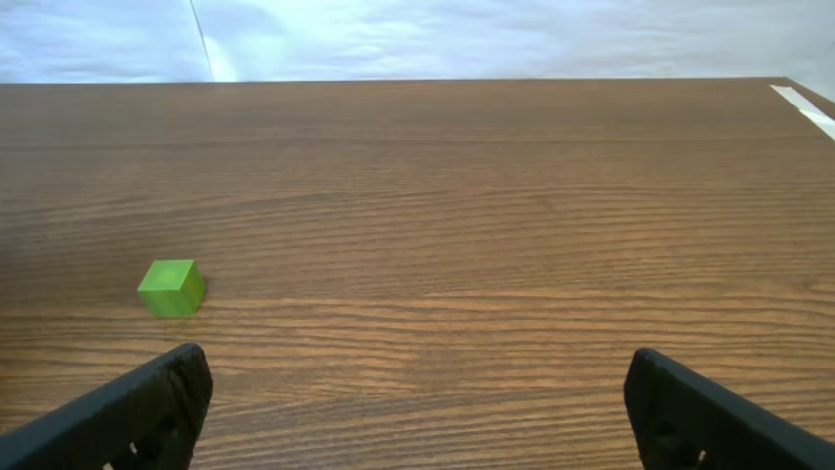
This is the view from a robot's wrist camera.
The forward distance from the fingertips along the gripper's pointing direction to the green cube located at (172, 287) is 14.4 centimeters.
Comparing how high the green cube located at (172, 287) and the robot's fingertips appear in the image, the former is higher.
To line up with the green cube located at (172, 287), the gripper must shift left.
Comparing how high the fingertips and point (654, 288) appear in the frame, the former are lower.
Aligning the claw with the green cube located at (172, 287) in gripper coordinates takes 15.5 centimeters left and 7.9 centimeters down.
